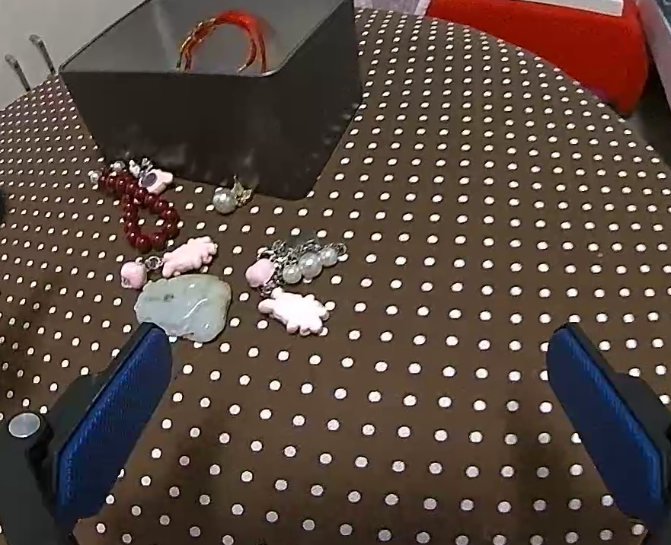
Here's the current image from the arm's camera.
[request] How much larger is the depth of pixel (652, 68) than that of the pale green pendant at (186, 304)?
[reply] Pixel (652, 68) sits 889 mm further back.
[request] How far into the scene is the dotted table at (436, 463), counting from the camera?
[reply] The camera is 143 mm from the dotted table at (436, 463).
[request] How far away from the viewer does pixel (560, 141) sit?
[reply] Estimated at 221 mm.
